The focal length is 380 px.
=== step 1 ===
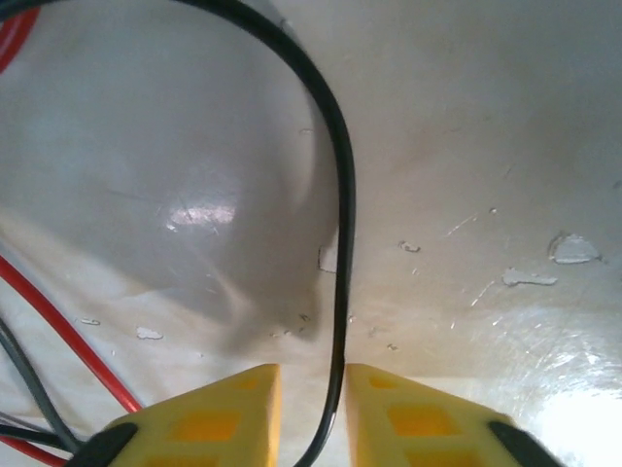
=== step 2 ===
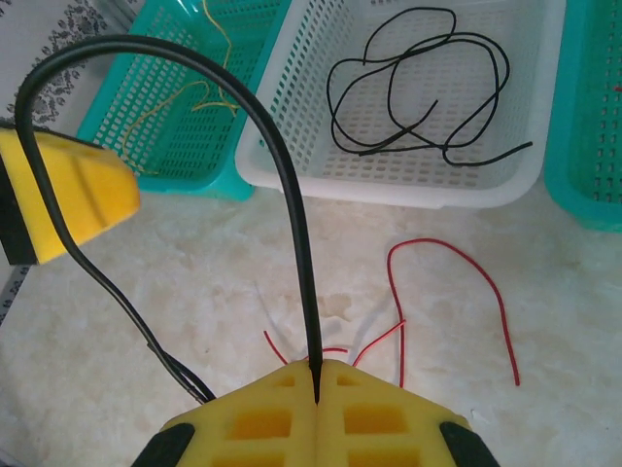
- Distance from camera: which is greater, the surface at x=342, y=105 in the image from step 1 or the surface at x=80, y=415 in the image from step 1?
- Farther: the surface at x=80, y=415 in the image from step 1
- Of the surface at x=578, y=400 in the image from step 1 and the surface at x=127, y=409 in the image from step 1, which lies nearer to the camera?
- The surface at x=578, y=400 in the image from step 1 is nearer the lens.
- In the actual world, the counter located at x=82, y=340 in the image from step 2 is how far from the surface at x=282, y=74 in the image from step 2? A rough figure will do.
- I'd say 426 mm.
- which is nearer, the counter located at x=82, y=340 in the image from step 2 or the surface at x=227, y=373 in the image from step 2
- It looks like the surface at x=227, y=373 in the image from step 2 is nearer.
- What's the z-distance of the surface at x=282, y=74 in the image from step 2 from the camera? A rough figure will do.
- Somewhere near 414 mm.
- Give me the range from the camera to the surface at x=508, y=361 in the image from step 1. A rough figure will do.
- Roughly 90 mm from the viewpoint.
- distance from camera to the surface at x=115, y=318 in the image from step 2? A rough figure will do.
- That's 498 mm.
